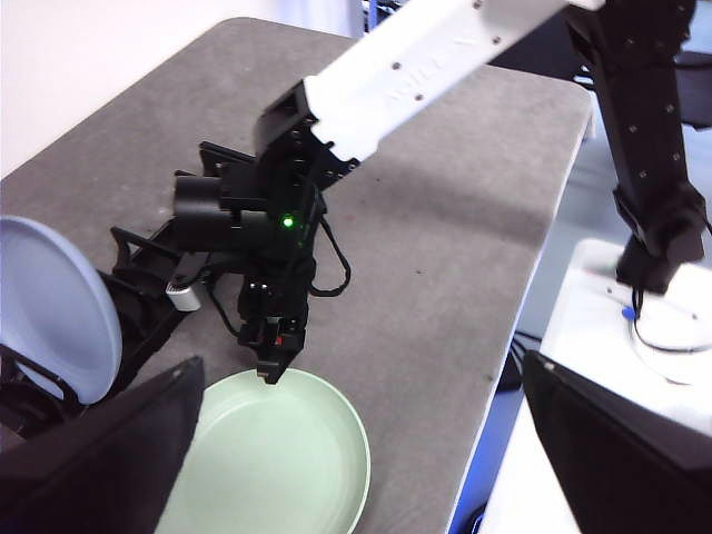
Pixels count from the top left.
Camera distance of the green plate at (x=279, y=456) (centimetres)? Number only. 48.8
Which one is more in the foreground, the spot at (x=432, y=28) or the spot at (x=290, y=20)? spot at (x=432, y=28)
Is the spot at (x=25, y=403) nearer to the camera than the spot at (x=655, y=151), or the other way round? spot at (x=655, y=151)
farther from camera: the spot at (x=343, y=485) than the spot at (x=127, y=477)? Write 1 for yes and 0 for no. 1
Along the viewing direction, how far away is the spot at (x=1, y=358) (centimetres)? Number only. 52.1
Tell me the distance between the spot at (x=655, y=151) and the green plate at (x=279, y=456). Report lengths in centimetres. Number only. 44.0
